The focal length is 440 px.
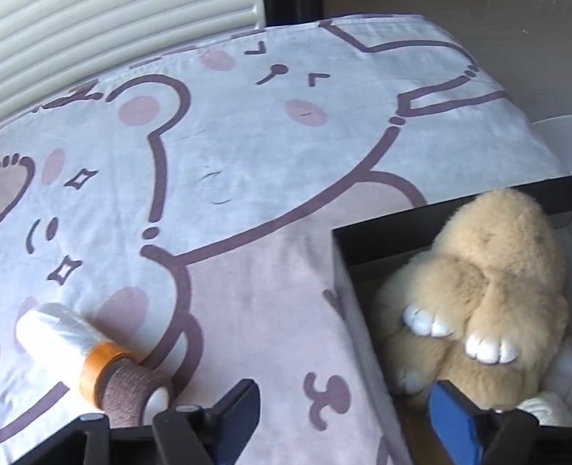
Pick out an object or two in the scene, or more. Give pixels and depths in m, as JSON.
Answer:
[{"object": "cartoon-bear blanket", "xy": [241, 142], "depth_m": 0.383}, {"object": "small bottle", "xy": [78, 352], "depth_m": 0.246}, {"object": "cream ribbed suitcase", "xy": [113, 7], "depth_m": 0.414}]

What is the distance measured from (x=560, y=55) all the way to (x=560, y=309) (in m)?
0.788

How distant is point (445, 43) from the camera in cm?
44.9

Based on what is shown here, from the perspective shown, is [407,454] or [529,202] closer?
[407,454]

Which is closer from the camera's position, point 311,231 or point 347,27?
point 311,231

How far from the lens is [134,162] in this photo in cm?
39.0

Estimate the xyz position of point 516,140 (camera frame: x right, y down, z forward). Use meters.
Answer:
(0.207, -0.090, 0.355)

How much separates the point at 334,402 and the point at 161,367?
0.388 feet

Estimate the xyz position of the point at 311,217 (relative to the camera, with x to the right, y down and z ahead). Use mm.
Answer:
(19, -11, 327)

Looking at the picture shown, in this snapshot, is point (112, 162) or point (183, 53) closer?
point (112, 162)

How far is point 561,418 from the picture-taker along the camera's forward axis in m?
0.173

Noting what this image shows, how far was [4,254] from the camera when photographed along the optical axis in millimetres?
357

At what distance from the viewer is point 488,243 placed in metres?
0.215

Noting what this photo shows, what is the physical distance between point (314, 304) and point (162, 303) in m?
0.109

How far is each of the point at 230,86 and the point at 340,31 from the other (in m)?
0.146

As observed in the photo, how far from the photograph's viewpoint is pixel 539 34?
0.777 meters

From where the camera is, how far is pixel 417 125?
37.2 centimetres

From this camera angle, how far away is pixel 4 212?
39.0 centimetres
